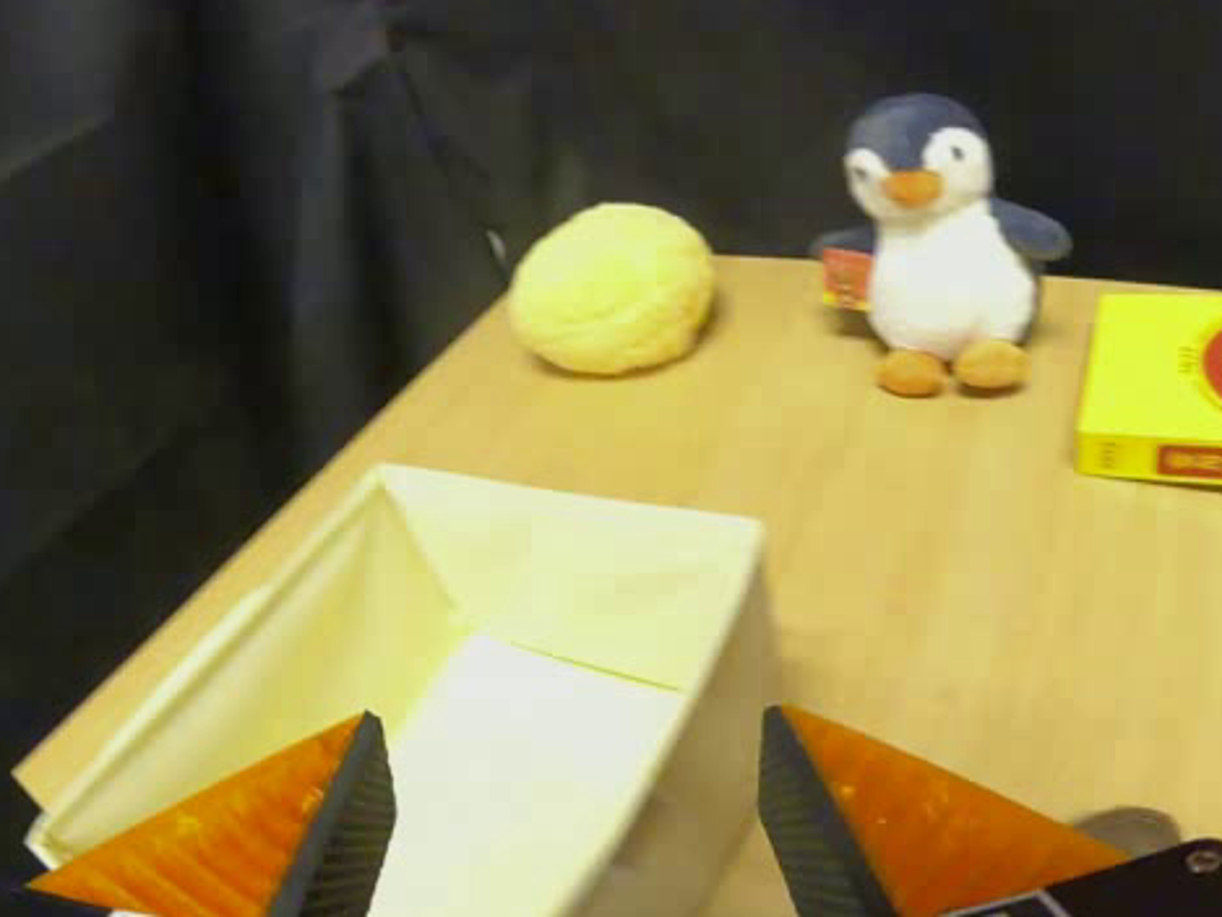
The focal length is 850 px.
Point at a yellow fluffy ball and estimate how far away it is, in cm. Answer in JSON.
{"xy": [613, 290], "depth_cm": 65.9}
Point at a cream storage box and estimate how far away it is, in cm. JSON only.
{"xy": [663, 566], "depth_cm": 34.6}
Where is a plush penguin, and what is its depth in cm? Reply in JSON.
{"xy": [941, 246], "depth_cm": 55.2}
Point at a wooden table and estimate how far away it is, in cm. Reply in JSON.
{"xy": [1106, 657], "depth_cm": 35.8}
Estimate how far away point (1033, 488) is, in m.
0.47
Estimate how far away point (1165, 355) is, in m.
0.47
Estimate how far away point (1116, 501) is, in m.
0.44
